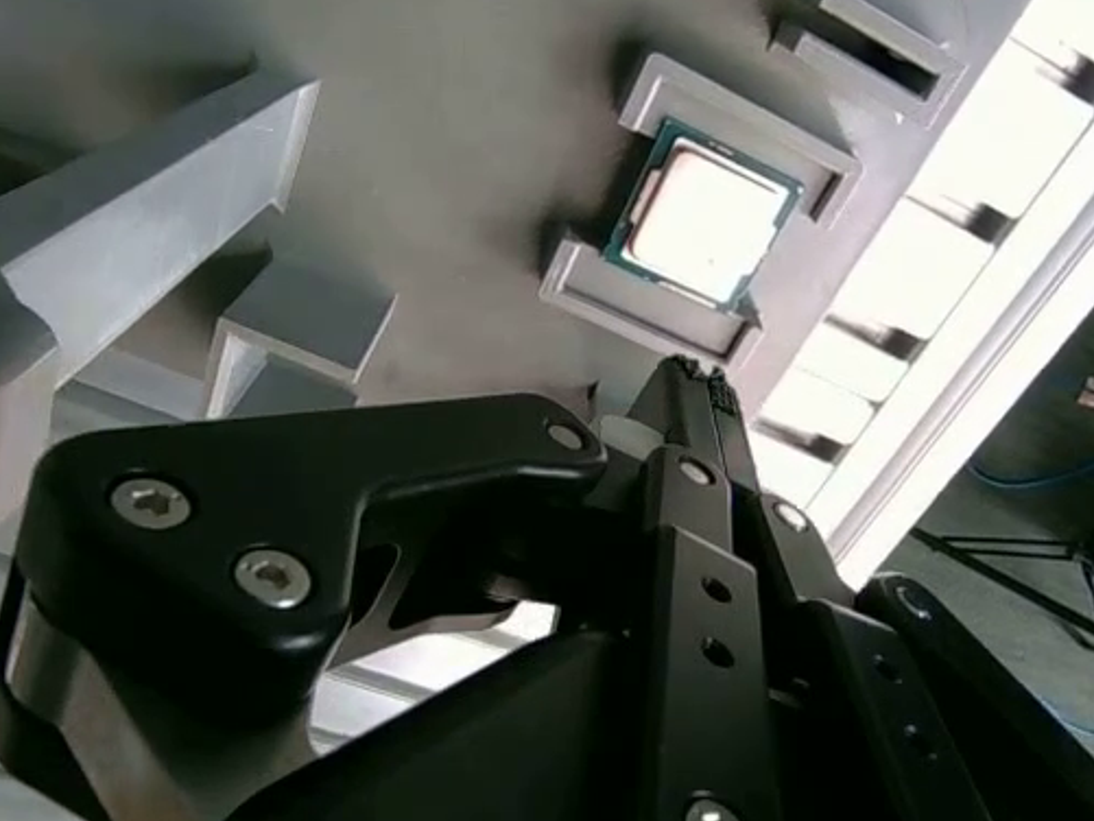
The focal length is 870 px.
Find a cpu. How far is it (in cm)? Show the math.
Pixel: (699, 217)
Edge pixels: (633, 187), (768, 250)
Span in the image = sqrt((768 - 633)**2 + (250 - 187)**2) = 149 px
Physical span ~ 3.7 cm
Distance = focal length * physical span / span in the image = 870 * 3.7 / 149 = 21.6 cm
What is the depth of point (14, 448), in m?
0.103
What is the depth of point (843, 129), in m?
0.211
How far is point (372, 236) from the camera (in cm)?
22.5
